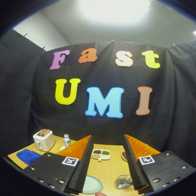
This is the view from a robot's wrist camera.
The distance between the lens and the point at (x=140, y=114) is 29.1 inches.
Measured point to point, the point at (x=111, y=149) and the point at (x=32, y=109) are 50.4 inches apart.
The distance from the camera to the point at (x=131, y=90) comes out to 30.2 inches.
